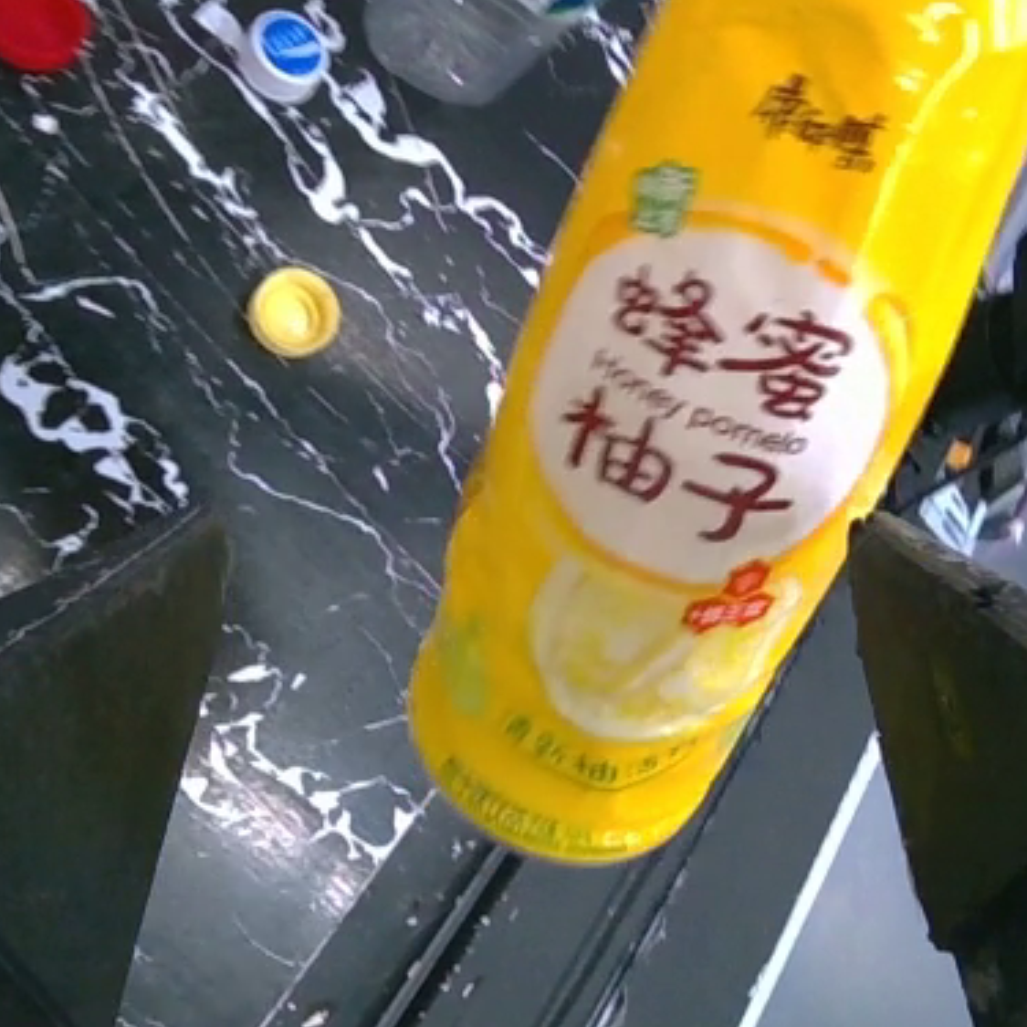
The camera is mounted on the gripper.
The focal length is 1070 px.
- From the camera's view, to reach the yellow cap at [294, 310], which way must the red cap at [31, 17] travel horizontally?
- right
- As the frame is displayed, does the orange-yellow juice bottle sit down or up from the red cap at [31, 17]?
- down
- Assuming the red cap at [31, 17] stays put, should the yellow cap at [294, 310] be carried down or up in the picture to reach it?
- up
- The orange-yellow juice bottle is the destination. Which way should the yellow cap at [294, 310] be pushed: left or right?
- right
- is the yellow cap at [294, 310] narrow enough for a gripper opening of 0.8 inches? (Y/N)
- N
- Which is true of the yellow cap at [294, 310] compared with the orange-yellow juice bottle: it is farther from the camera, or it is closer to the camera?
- farther
